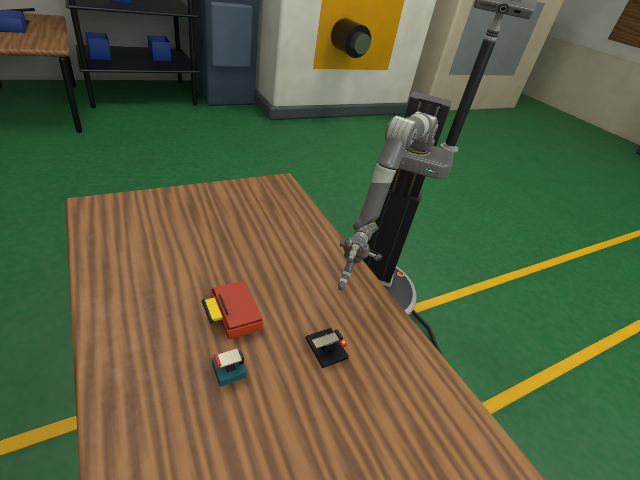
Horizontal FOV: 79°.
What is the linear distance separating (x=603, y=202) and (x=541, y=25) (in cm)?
340.7

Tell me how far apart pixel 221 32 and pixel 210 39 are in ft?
0.515

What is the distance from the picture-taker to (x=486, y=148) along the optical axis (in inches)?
212.64

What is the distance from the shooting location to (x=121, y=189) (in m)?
3.346

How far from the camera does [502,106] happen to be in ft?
22.930

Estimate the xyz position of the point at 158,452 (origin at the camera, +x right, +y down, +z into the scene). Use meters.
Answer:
(-0.443, 0.582, 1.070)

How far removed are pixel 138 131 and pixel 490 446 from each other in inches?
170.09

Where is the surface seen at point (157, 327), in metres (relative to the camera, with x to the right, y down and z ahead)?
(-0.577, 0.311, 1.386)

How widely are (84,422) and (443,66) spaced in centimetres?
617.4

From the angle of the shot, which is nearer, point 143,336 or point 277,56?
point 143,336

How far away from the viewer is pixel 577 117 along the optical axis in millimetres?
7367

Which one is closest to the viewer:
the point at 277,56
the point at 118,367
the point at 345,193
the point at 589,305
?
the point at 118,367

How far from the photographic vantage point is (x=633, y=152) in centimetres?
623.6

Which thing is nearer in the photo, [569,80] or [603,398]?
[603,398]

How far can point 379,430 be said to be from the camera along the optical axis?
1213 mm

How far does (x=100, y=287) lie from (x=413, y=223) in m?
2.749

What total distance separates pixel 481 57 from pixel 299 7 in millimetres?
3387

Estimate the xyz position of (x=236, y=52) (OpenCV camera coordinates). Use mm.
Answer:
(-1021, -2293, 4774)

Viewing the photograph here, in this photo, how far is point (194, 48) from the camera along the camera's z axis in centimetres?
460.5

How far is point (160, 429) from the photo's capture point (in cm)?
111.8

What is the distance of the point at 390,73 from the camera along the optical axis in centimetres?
545.6

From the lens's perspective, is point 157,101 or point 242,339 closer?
point 242,339

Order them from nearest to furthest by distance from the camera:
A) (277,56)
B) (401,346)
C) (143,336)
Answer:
(143,336) → (401,346) → (277,56)
